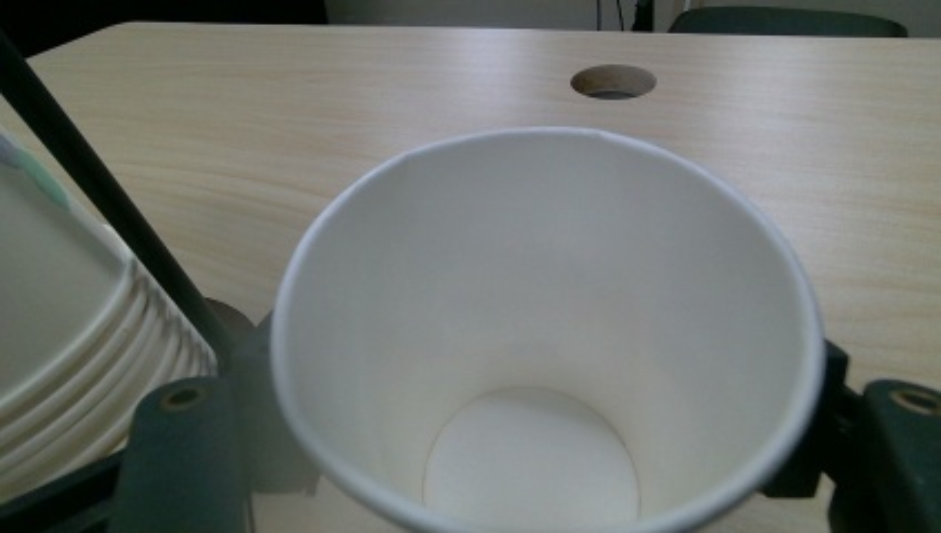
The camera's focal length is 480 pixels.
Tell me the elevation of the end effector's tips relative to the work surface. 4.5 cm
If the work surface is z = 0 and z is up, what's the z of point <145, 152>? 0.0 cm
